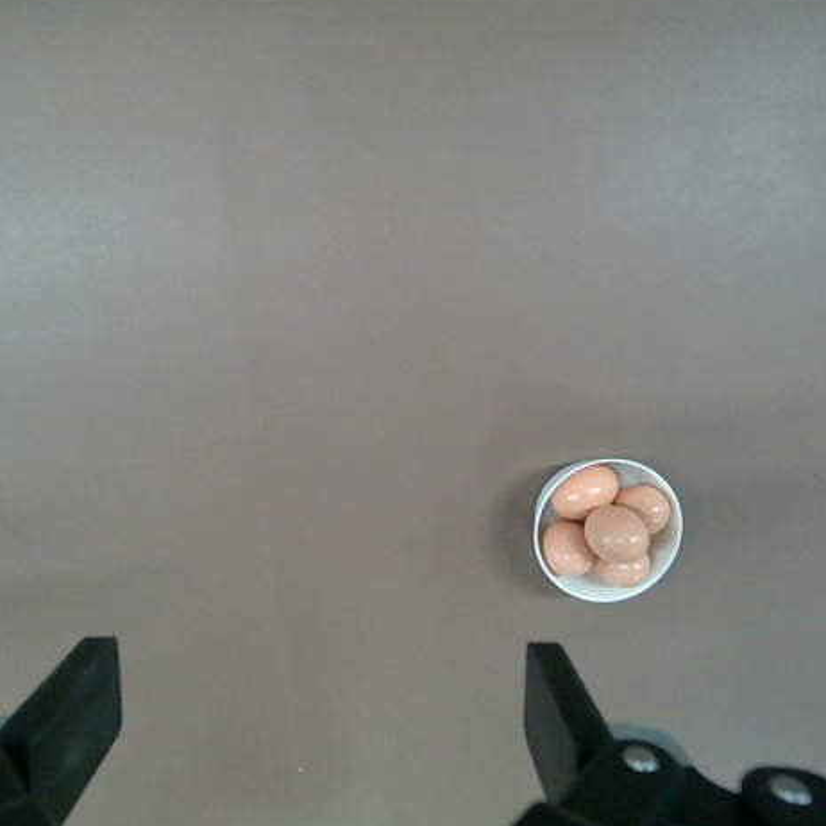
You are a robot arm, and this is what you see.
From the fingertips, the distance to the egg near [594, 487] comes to 42.6 centimeters.
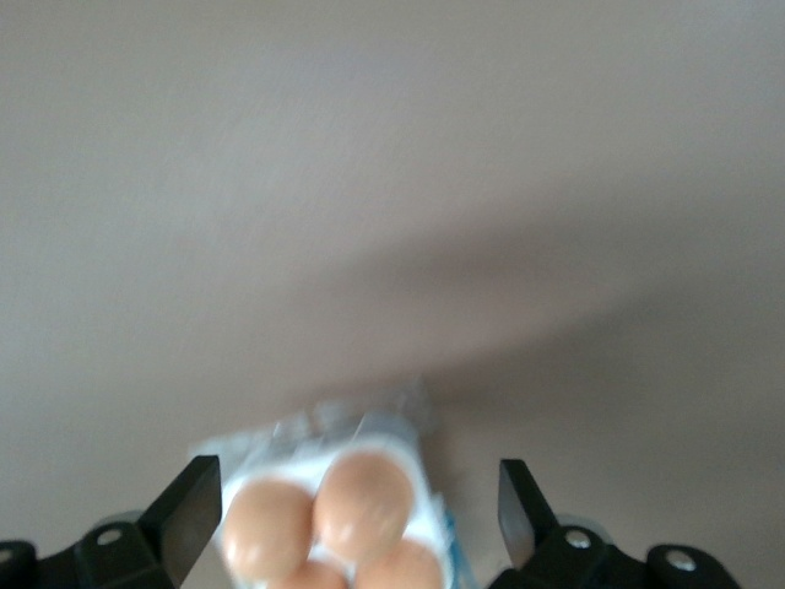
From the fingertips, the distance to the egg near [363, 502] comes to 3.2 centimeters.
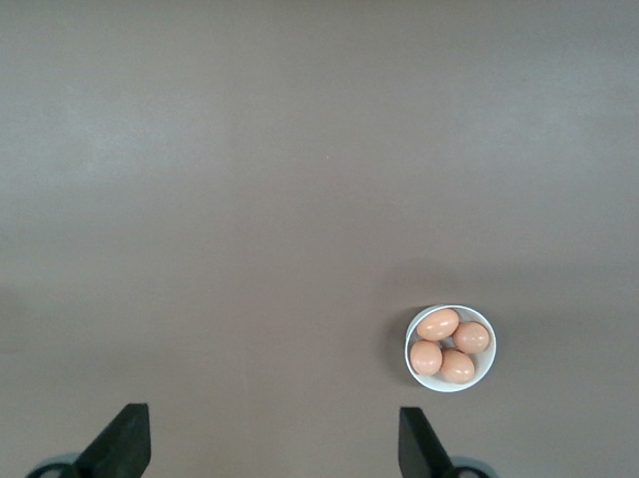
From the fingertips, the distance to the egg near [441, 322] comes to 42.9 centimeters.
